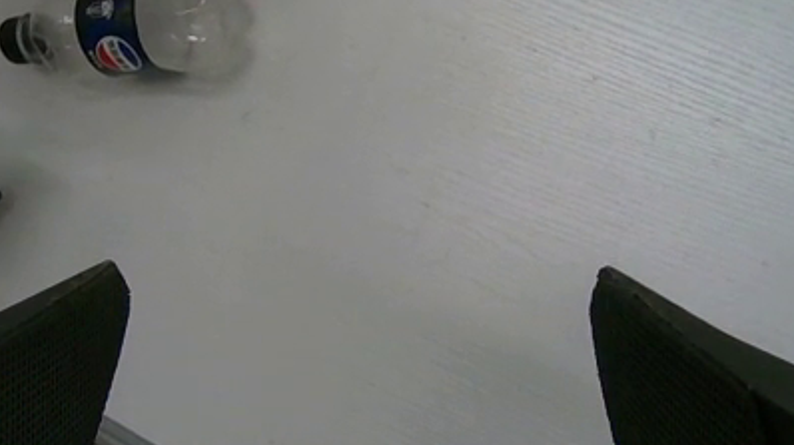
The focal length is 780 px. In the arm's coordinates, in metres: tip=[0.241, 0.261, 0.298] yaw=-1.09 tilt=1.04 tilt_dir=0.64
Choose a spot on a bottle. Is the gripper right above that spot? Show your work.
Bottle: at (178, 18)
Spot straight below the gripper: (521, 291)
Error right in the image ≈ -0.203 m
Error up in the image ≈ 0.166 m
Image right, in the arm's axes = (cos(yaw), sin(yaw)) = (cos(-1.09), sin(-1.09)) = (0.462, -0.887)
Image up, in the arm's axes = (-sin(yaw), cos(yaw)) = (0.887, 0.462)
Move = error right × image right + error up × image up = -0.203 × (0.462, -0.887) + 0.166 × (0.887, 0.462) = (0.053, 0.257) m
New position = tip + move = (0.241, 0.261) + (0.053, 0.257) = (0.294, 0.518) m
Length of the move = √(0.053² + 0.257²) = 0.262 m
Lined up (within 0.02 m)? 0.262 ≥ 0.02, so no
